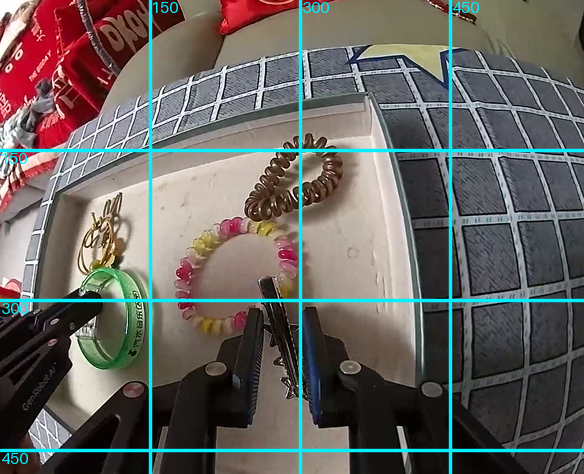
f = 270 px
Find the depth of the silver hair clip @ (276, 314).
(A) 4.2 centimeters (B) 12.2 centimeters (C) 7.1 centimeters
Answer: B
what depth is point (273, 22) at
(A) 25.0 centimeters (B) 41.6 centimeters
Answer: B
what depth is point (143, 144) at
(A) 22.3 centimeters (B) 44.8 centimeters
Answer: A
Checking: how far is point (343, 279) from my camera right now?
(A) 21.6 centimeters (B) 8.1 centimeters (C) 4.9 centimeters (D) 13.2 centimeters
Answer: D
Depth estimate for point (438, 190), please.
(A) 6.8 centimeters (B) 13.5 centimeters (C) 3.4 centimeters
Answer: B
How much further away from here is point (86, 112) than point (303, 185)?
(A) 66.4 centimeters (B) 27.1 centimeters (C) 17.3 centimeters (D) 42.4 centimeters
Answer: D
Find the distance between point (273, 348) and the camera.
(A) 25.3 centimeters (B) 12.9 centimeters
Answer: B
